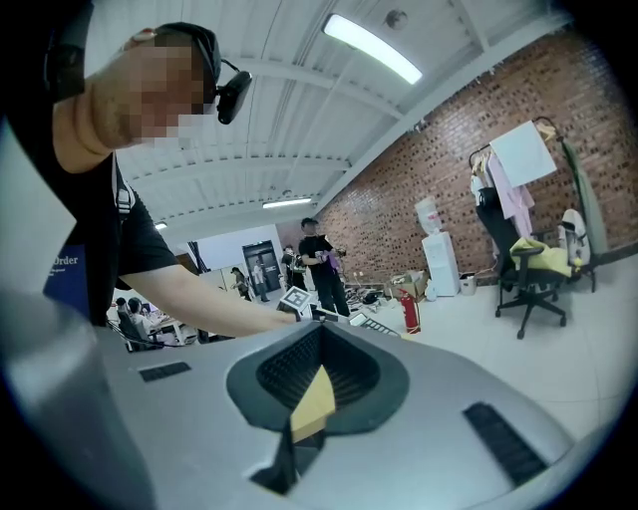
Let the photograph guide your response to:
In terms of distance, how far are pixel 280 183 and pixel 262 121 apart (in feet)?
5.555

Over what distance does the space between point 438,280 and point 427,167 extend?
157.6 centimetres

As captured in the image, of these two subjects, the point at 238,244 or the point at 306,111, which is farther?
the point at 238,244

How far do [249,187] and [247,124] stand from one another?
5.314 feet

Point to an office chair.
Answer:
[533,275]

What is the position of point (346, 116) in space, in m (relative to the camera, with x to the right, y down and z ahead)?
(0.380, -2.016, 1.801)

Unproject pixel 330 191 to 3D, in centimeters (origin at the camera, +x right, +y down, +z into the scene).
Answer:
(24.8, -154.9, 382.6)

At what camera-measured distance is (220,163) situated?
6.277 ft

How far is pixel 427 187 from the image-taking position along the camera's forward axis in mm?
1816

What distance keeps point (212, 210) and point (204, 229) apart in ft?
2.062

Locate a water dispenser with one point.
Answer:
[439,260]

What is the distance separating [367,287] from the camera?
345.5 centimetres

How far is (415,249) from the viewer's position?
7.318 ft

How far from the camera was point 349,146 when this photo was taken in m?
2.577

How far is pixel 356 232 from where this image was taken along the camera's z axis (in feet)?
11.115

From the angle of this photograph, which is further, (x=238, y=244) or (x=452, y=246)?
(x=238, y=244)

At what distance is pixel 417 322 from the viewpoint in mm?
1267

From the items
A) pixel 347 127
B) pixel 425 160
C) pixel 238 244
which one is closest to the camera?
pixel 425 160

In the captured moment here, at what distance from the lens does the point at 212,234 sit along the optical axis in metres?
3.527

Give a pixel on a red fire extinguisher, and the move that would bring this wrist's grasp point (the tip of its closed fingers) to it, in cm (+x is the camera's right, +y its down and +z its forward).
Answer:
(407, 311), offset (84.4, 54.2, 118.4)
